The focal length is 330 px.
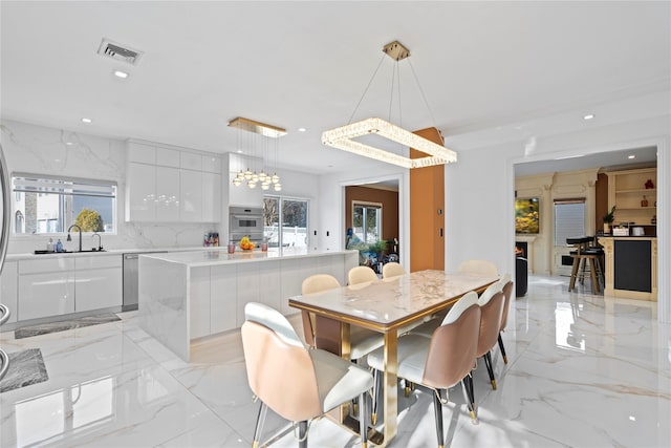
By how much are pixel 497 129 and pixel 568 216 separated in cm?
499

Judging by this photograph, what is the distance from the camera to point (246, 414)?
2072 millimetres

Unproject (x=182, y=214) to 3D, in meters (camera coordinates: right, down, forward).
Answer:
(-2.58, -0.16, 5.54)

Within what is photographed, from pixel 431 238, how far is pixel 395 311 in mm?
2672

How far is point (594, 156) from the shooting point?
6.09 m

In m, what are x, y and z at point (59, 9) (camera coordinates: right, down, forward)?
(-1.78, -1.38, 2.11)

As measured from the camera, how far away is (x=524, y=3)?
2066 mm

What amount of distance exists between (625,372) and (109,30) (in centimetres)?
471

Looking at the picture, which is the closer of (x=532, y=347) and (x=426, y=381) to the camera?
(x=426, y=381)

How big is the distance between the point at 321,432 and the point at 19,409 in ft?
6.51

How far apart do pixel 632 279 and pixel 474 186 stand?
2951 mm

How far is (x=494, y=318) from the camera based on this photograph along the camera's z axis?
6.96 ft

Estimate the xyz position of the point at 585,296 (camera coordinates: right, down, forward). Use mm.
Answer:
(4253, 1230, 5570)

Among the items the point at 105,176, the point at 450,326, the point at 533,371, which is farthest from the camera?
the point at 105,176

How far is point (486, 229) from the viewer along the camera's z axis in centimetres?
523

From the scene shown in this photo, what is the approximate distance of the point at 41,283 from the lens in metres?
4.04

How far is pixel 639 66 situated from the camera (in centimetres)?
287

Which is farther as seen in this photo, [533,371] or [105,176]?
[105,176]

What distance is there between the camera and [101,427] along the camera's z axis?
1956mm

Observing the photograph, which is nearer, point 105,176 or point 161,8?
point 161,8

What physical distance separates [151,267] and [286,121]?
236 cm

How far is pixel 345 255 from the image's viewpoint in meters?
4.69

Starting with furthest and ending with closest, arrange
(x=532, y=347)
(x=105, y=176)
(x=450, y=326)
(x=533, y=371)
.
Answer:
(x=105, y=176)
(x=532, y=347)
(x=533, y=371)
(x=450, y=326)
